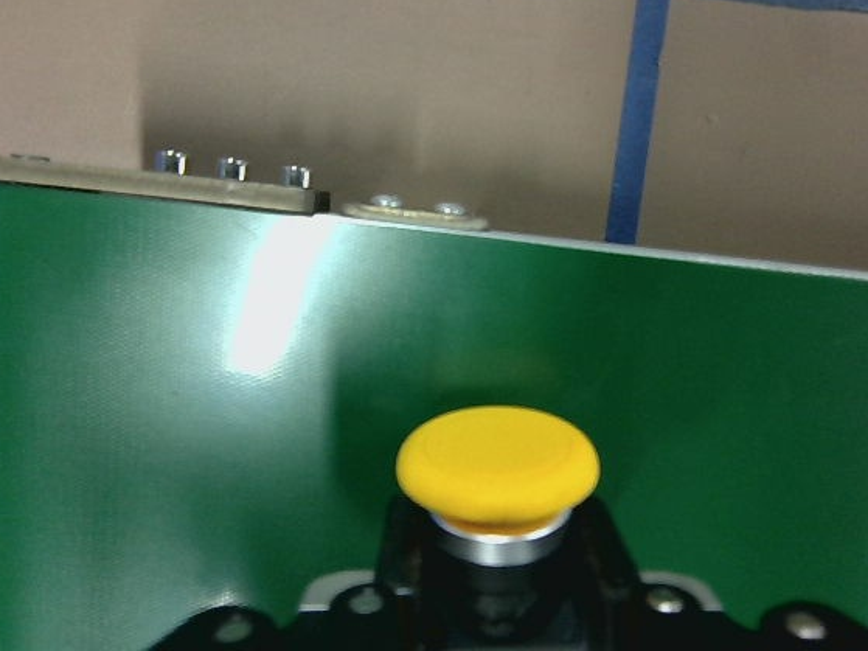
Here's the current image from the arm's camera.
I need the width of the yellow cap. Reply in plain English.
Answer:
The yellow cap is approximately 0.041 m in width.
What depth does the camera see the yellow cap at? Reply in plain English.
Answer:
The distance from the camera to the yellow cap is 0.144 m.
